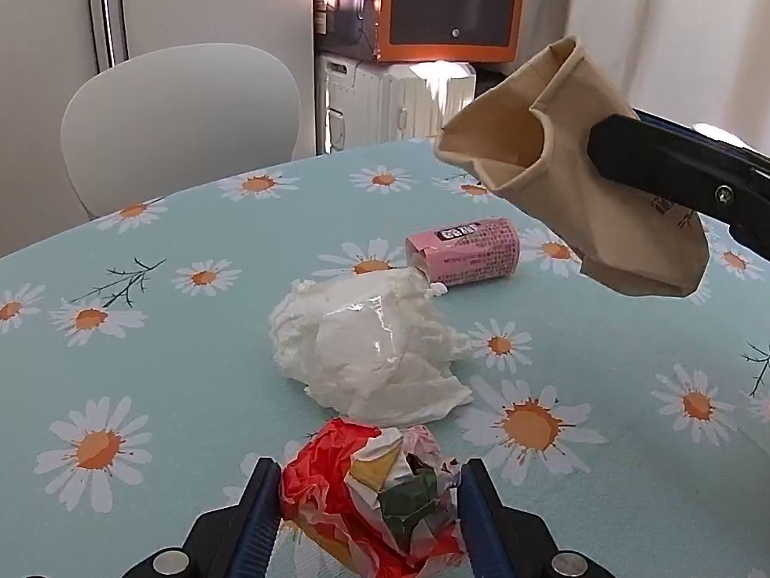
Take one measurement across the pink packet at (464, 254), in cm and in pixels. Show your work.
Real span ≈ 3.5 cm
Edges: (459, 224), (470, 283)
Span in pixels = √((470 − 459)² + (283 − 224)²) = 60 px
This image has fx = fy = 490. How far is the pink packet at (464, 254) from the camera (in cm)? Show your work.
Depth = focal length × real span / span in pixels = 490 × 3.5 / 60 = 28.6 cm
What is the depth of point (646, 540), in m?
0.168
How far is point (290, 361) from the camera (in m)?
0.207
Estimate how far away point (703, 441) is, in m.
0.204
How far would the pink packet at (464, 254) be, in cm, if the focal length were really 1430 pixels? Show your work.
Depth = focal length × real span / span in pixels = 1430 × 3.5 / 60 = 83.4 cm
